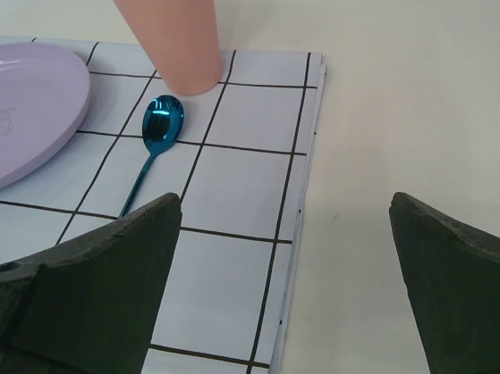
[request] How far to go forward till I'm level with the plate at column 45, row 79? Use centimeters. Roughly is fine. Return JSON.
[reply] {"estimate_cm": 22}
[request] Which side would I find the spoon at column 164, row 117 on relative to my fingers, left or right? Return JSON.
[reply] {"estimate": "left"}
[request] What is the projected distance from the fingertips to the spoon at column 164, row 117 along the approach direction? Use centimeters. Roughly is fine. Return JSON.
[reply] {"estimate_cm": 14}
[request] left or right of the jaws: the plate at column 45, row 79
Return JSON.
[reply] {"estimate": "left"}
